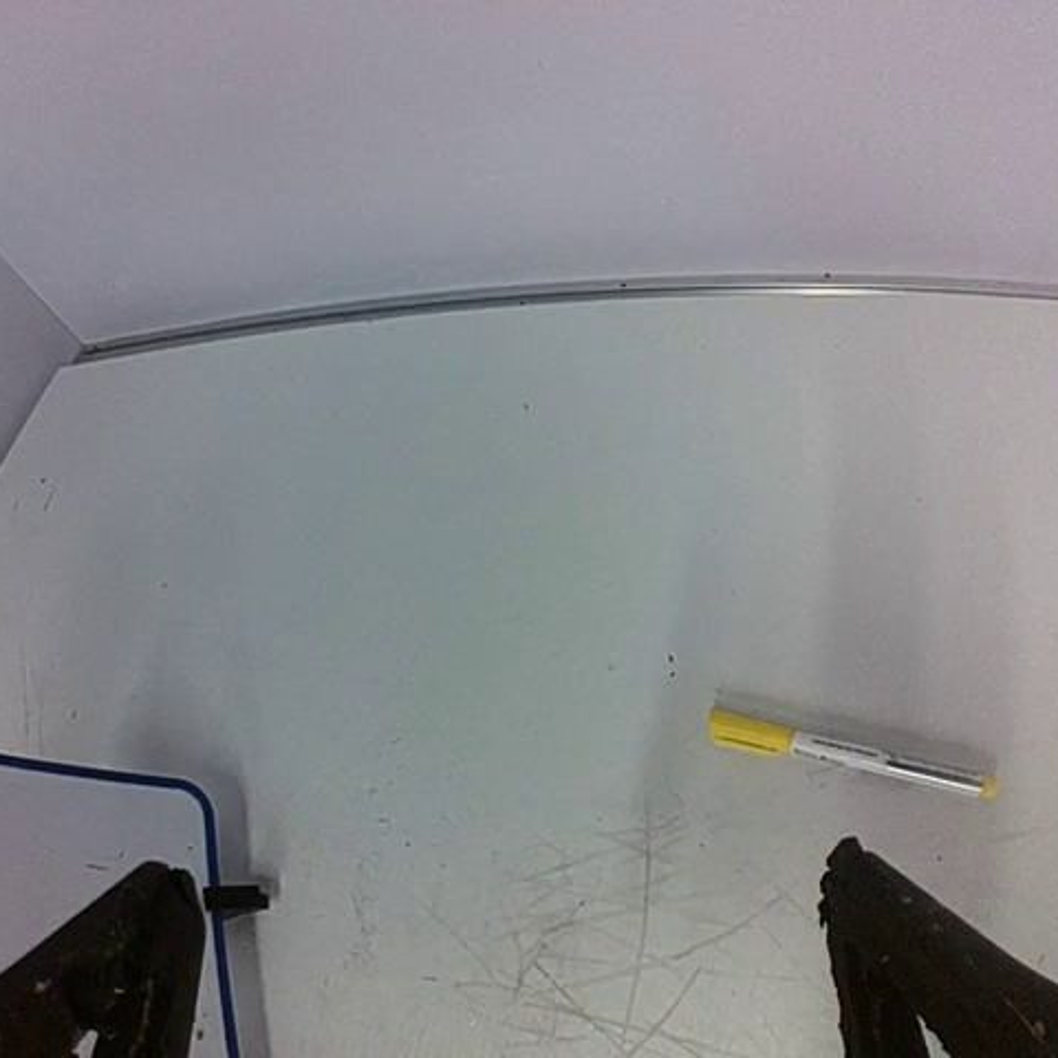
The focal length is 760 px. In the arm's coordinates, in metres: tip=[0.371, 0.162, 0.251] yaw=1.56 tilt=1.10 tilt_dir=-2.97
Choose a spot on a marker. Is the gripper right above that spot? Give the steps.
Marker: pixel (737, 732)
Going straight down, the gripper lands at: (698, 956)
Gap right in the picture ≈ 0.028 m
Gap up in the picture ≈ 0.101 m
Picture right, in the arm's axes = (cos(yaw), sin(yaw)) = (cos(1.56), sin(1.56)) = (0.011, 1.000)
Picture up, in the arm's axes = (-sin(yaw), cos(yaw)) = (-1.000, 0.011)
Move = gap right * picture right + gap up * picture up = 0.028 * (0.011, 1.000) + 0.101 * (-1.000, 0.011) = (-0.101, 0.029) m
Target = tip + move = (0.371, 0.162) + (-0.101, 0.029) = (0.270, 0.191) m
Distance to move = sqrt((-0.101)^2 + 0.029^2) = 0.105 m
Lined up (within 0.02 m)? 0.105 >= 0.02, so no
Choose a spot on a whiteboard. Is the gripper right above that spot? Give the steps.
Whiteboard: pixel (419, 583)
Going straight down, the gripper lands at: (698, 956)
Gap right in the picture ≈ -0.141 m
Gap up in the picture ≈ 0.218 m
Picture right, in the arm's axes = (cos(yaw), sin(yaw)) = (cos(1.56), sin(1.56)) = (0.011, 1.000)
Picture up, in the arm's axes = (-sin(yaw), cos(yaw)) = (-1.000, 0.011)
Move = gap right * picture right + gap up * picture up = -0.141 * (0.011, 1.000) + 0.218 * (-1.000, 0.011) = (-0.220, -0.139) m
Target = tip + move = (0.371, 0.162) + (-0.220, -0.139) = (0.151, 0.023) m
Distance to move = sqrt((-0.220)^2 + (-0.139)^2) = 0.260 m
Lined up (within 0.02 m)? 0.260 >= 0.02, so no
